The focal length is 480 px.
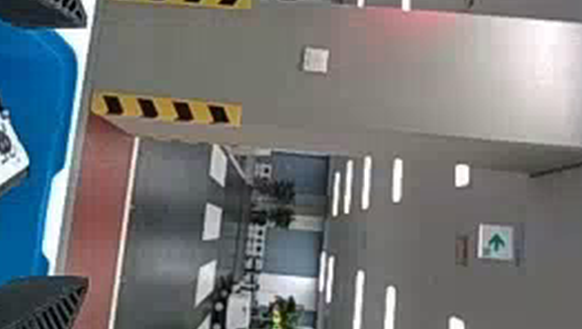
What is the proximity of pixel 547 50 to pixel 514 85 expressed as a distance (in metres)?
0.271

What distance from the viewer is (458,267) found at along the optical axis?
4426mm

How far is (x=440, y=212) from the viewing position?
5009 mm

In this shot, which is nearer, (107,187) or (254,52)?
(254,52)

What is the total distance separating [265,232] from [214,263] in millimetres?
2455

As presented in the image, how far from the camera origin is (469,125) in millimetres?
2488

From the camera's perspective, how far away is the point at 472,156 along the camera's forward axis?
9.469 feet

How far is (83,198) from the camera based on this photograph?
2.615m

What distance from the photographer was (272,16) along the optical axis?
8.402 feet

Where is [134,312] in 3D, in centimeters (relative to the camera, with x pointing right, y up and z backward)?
(-125.8, -118.3, -381.3)

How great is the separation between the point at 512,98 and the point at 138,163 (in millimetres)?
2526

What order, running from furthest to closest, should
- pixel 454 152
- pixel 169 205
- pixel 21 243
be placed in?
pixel 169 205, pixel 454 152, pixel 21 243

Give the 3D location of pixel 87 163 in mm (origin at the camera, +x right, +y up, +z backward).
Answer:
(-1143, 6, -2633)

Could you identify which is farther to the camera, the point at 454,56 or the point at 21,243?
the point at 454,56

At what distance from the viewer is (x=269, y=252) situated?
10.815m

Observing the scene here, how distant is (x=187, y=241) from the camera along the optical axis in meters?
5.791

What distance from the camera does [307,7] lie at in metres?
2.574

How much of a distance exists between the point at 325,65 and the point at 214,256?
649.9 centimetres

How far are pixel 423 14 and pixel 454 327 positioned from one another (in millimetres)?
2942

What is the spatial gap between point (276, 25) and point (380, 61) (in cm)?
58.1

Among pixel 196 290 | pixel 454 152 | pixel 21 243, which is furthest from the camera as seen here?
pixel 196 290

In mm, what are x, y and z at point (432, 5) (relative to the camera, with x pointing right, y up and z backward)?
(1676, 1907, -5826)
